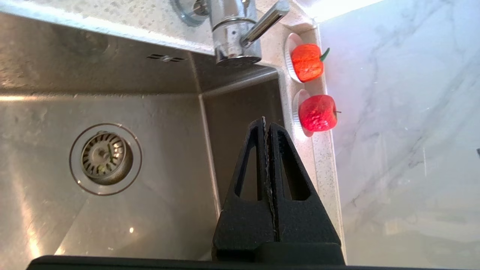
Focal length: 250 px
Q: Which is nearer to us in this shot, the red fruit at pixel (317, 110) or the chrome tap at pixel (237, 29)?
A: the chrome tap
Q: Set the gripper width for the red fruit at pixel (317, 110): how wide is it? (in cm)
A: approx. 7.4 cm
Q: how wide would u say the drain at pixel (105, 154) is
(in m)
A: approx. 0.114 m
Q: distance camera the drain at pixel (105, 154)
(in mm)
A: approx. 402 mm
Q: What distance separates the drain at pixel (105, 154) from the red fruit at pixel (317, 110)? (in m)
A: approx. 0.391 m
